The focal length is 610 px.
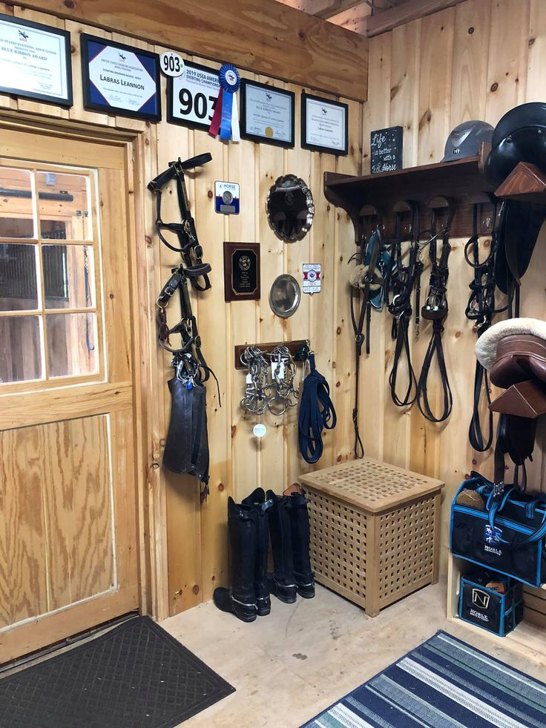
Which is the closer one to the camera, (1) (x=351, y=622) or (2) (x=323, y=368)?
(1) (x=351, y=622)

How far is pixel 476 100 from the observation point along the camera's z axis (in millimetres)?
2605

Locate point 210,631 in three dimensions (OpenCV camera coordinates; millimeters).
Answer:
(-254, 1082, 2482)

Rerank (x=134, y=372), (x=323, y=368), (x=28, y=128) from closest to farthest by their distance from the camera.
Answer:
(x=28, y=128), (x=134, y=372), (x=323, y=368)

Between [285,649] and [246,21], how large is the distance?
8.25 feet

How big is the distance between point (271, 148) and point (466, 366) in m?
1.30

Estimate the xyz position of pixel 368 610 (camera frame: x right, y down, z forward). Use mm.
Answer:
(403, 1042, 2592)

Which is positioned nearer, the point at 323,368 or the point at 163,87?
the point at 163,87

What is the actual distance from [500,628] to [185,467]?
1385 mm

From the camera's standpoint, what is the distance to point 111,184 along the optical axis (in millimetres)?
2324

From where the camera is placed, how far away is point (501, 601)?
2381 millimetres

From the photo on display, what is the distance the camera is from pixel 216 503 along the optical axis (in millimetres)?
2684

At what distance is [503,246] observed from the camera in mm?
2346

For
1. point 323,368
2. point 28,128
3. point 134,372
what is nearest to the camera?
point 28,128

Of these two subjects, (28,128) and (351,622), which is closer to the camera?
(28,128)

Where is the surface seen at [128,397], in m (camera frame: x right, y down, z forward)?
(-0.58, 0.13, 2.46)

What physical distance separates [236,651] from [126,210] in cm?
175

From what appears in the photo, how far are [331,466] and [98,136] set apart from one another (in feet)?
6.11

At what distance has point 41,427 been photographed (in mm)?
2248

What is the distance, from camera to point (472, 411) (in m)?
2.73

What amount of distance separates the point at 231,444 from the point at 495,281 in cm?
131

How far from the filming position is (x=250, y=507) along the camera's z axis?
2.64 metres

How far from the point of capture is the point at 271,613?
2611 mm
